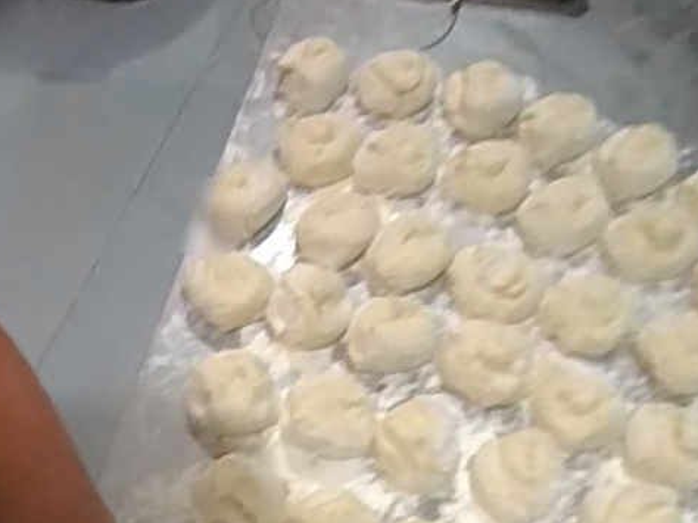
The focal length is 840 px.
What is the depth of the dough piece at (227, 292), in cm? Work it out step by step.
Opposite edges: (180, 289), (273, 289)
True span ≈ 6.2 cm
Span in pixels = 273 − 180 = 93 px
Distance = focal length × true span / span in pixels = 840 × 6.2 / 93 = 56.0 cm
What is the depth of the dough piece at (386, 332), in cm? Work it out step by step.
Opposite edges: (344, 335), (441, 334)
True span ≈ 6.3 cm
Span in pixels = √((441 − 344)² + (335 − 334)²) = 97 px
Distance = focal length × true span / span in pixels = 840 × 6.3 / 97 = 54.6 cm
